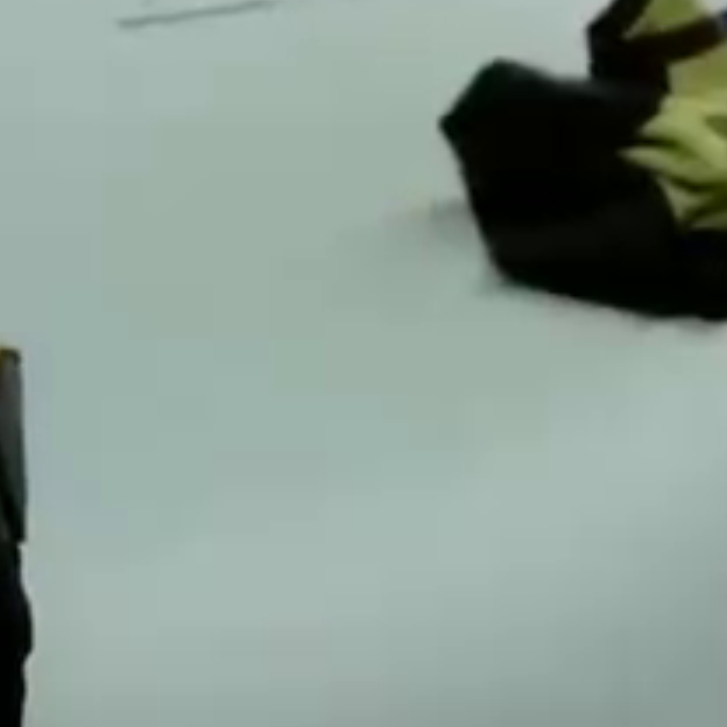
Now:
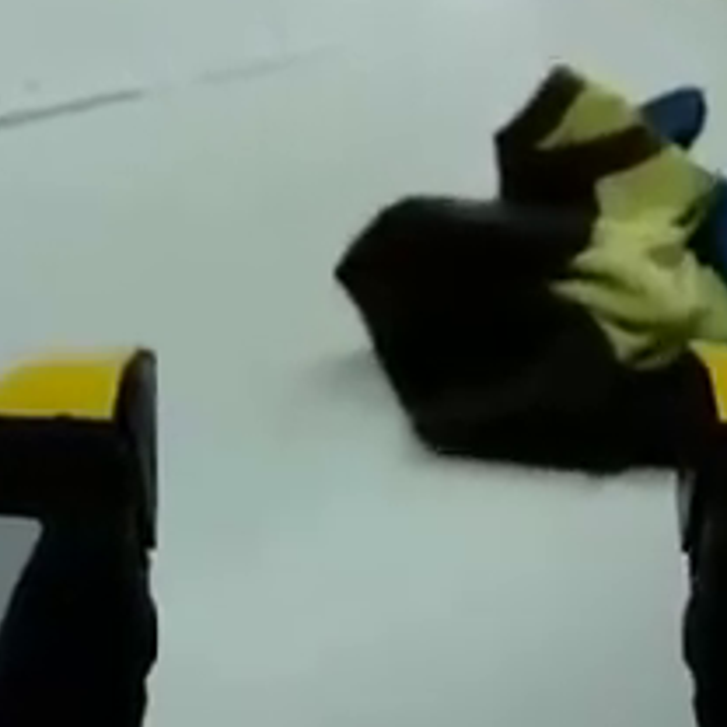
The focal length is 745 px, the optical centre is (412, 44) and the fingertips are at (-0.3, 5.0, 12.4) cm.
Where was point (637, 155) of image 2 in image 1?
[705, 44]
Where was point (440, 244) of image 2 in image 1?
[526, 103]
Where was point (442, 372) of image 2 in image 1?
[519, 216]
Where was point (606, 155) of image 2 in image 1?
[678, 43]
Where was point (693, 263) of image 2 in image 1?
out of view
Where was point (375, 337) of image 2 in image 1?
[468, 182]
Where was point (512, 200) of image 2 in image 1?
[596, 78]
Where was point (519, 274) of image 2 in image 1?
[595, 141]
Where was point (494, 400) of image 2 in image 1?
[564, 243]
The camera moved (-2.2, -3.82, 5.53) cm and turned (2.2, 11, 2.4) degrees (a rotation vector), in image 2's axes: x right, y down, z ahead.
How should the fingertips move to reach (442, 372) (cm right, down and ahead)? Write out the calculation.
Match in image 1: (519, 216)
Lens distortion: too large to triangulate
Depth by eye ≈ 27.3 cm
Right of the camera ≈ 1.2 cm
Down from the camera ≈ 12.9 cm
From the fingertips = (right, down, depth) - fingertips = (1.2, 12.9, 27.3) - (-0.3, 5.0, 12.4) = (1.5, 7.9, 14.9) cm
Would the fingertips close on that exact spot? no
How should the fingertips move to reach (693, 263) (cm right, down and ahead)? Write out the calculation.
Match in image 1: out of view, so can't triangulate
Depth by eye ≈ 28.0 cm
Right of the camera ≈ 11.5 cm
Down from the camera ≈ 9.0 cm
From the fingertips = (right, down, depth) - fingertips = (11.5, 9.0, 28.0) - (-0.3, 5.0, 12.4) = (11.8, 4.0, 15.6) cm
Would the fingertips close on that exact spot? no
